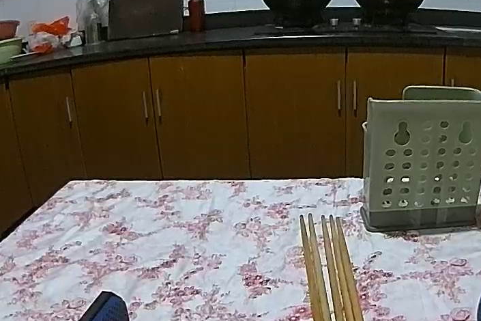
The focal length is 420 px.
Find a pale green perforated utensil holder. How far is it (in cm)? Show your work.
Location: (428, 166)
Edges: (425, 229), (431, 86)
Apparent size = √((431 - 425)² + (229 - 86)²) = 143 px
Actual size ≈ 16.0 cm
Depth = focal length · actual size / apparent size = 420 · 16.0 / 143 = 47.0 cm
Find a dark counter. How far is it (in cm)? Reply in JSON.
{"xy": [374, 33], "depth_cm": 153.4}
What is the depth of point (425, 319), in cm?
31.7
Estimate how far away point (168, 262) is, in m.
0.40
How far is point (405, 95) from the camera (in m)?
0.46
